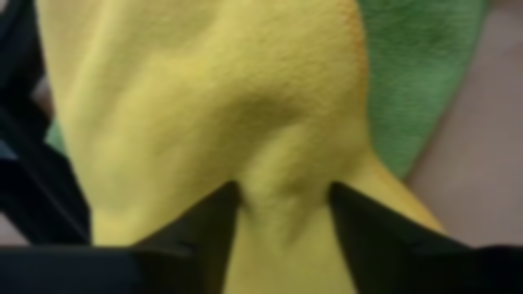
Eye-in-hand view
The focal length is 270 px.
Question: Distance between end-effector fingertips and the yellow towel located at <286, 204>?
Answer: 6 millimeters

